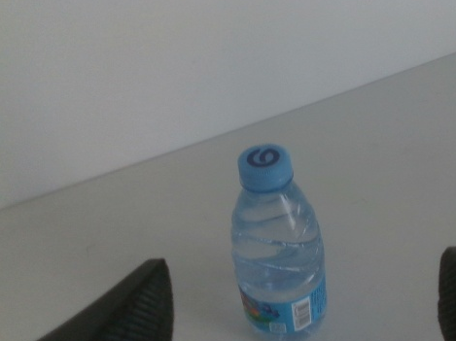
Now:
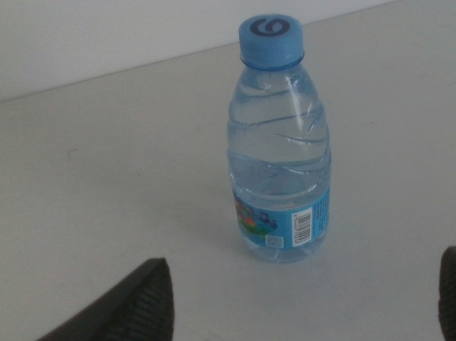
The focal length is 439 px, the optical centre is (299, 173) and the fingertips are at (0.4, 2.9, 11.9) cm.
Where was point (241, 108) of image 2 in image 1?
[242, 221]
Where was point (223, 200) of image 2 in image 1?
[229, 284]
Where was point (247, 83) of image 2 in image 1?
[246, 202]
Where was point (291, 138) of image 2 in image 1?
[287, 243]
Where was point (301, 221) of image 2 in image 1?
[301, 309]
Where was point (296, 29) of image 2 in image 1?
[284, 157]
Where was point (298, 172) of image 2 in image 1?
[295, 269]
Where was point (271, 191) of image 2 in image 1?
[272, 287]
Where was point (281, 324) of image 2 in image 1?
out of view
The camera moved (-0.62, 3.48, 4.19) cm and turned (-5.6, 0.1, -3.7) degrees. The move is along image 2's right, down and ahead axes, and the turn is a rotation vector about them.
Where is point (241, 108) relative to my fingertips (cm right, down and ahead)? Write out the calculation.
Same point in image 1: (242, 221)
Lens distortion: small
Corrected for the turn = (242, 221) rotated by (5.6, -0.1, 3.7) degrees = (240, 174)
Parallax in y = 174 - 108 = 66 px
Pixels from centre = 174 - 173 = 1 px
Depth = (focal length * move down - pixels from centre * move ahead) / parallax = (439 * 3.48 - 1 * 4.19) / 66 = (1527.72 - 4.19) / 66 = 1523.53 / 66 = 23.1 cm
Right of the camera = (x - centre x) * depth / focal length = (241 - 299) * 23.1 / 439 = -3.1 cm
Down from the camera = (y - centre y) * depth / focal length = (108 - 173) * 23.1 / 439 = -3.4 cm
Offset = (right, down, depth) - fingertips = (-3.1, -3.4, 23.1) - (0.4, 2.9, 11.9) = (-3.5, -6.3, 11.2) cm
Would closing now pinch that exact spot? no
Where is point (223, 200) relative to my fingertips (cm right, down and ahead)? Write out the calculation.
Same point in image 1: (229, 284)
Lens distortion: small
Corrected for the turn = (229, 284) rotated by (5.6, -0.1, 3.7) degrees = (224, 235)
Parallax in y = 235 - 200 = 35 px
Pixels from centre = 235 - 173 = 62 px
Depth = (focal length * move down - pixels from centre * move ahead) / parallax = (439 * 3.48 - 62 * 4.19) / 35 = (1527.72 - 259.78) / 35 = 1267.94 / 35 = 36.2 cm
Right of the camera = (x - centre x) * depth / focal length = (223 - 299) * 36.2 / 439 = -6.3 cm
Down from the camera = (y - centre y) * depth / focal length = (200 - 173) * 36.2 / 439 = 2.2 cm
Offset = (right, down, depth) - fingertips = (-6.3, 2.2, 36.2) - (0.4, 2.9, 11.9) = (-6.7, -0.7, 24.3) cm
Would closing now pinch that exact spot? no
